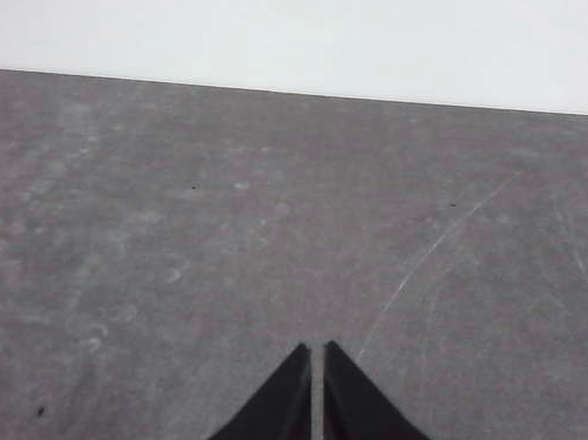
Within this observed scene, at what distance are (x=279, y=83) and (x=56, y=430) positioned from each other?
546 mm

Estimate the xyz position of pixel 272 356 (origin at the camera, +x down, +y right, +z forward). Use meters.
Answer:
(0.076, -0.012, 0.293)

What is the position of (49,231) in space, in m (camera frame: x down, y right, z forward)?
(0.009, -0.172, 0.383)

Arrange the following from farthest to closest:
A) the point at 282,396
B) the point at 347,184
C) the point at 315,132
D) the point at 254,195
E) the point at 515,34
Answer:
1. the point at 515,34
2. the point at 315,132
3. the point at 347,184
4. the point at 254,195
5. the point at 282,396

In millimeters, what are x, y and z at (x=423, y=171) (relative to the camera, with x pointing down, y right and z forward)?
(-48, 128, 523)

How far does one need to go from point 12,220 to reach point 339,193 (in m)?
0.258

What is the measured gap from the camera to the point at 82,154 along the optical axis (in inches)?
19.62

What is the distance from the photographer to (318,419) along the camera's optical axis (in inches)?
10.12

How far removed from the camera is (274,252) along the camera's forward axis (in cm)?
38.2

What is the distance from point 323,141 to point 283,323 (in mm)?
297

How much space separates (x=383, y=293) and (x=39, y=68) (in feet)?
1.910

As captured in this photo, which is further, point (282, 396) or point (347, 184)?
point (347, 184)

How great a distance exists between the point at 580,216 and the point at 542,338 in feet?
0.623

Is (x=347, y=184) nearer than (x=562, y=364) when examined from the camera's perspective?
No

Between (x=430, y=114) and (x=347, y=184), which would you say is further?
(x=430, y=114)

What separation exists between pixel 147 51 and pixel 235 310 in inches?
18.91

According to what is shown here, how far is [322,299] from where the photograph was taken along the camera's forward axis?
0.338 meters

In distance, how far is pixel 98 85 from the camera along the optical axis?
0.674 m

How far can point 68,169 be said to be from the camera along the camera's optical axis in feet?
1.534

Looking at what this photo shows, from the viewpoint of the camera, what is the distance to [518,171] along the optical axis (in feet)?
1.768

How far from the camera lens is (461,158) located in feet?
1.827

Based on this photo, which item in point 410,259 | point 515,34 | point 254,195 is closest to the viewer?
point 410,259

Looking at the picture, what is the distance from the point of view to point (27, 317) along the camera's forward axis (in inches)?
12.04
